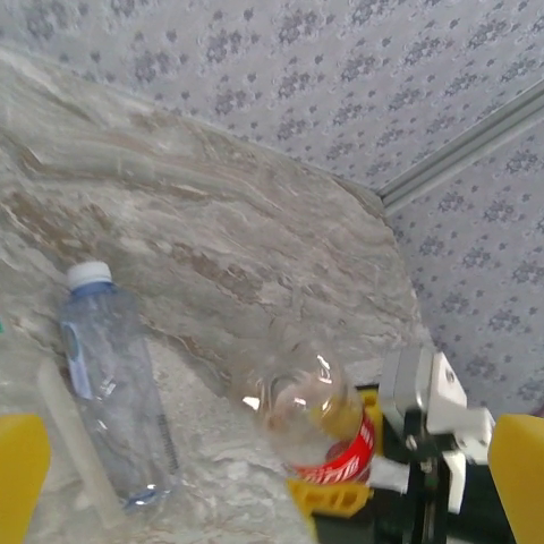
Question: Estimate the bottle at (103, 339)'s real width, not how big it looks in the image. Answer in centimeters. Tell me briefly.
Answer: Approximately 6.0cm.

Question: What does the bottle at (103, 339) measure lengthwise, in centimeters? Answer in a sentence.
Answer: I'd guess 17.9cm.

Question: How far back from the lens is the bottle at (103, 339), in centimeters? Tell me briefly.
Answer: Approximately 32.3cm.

